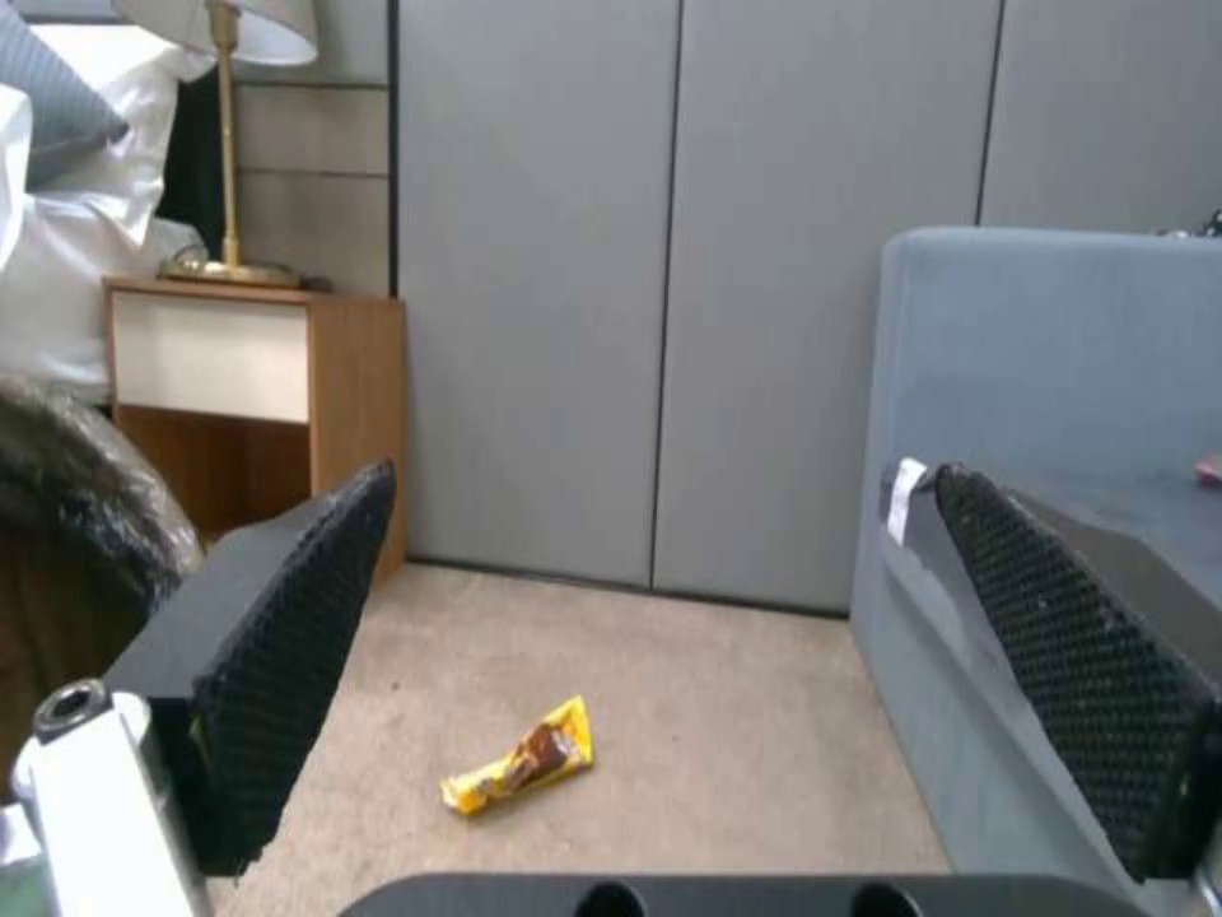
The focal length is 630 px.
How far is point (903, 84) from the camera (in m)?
1.09
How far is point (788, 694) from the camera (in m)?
1.01
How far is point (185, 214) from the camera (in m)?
1.29
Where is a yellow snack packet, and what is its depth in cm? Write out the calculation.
Pixel: (522, 760)
Endpoints: (457, 813), (590, 725)
Apparent span = sqrt((590 - 457)^2 + (813 - 725)^2) = 159 px
Actual span: about 18.9 cm
Distance = focal length * actual span / apparent span = 630 * 18.9 / 159 = 74.9 cm
